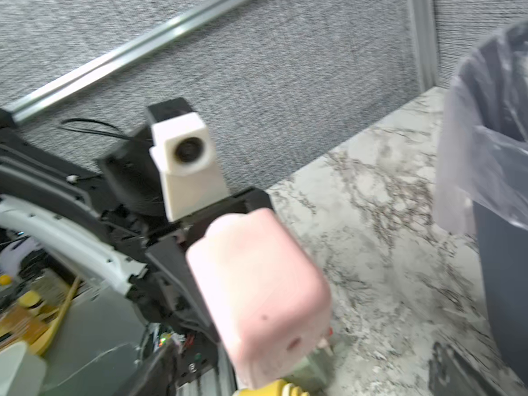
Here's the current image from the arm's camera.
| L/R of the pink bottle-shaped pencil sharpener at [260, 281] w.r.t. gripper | left |
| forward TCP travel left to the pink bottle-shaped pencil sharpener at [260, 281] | 4.2 centimeters |
